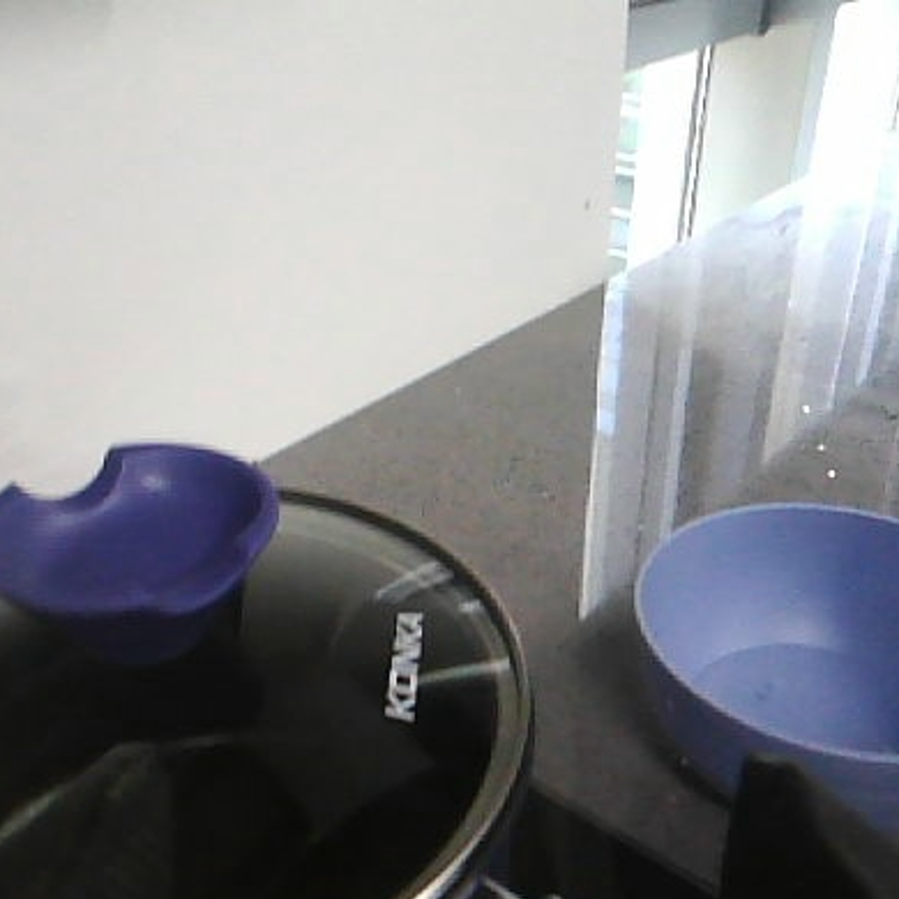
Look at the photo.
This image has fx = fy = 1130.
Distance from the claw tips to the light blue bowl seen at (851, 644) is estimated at 39.8 cm.
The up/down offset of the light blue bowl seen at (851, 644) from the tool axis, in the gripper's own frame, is 14.9 cm down.
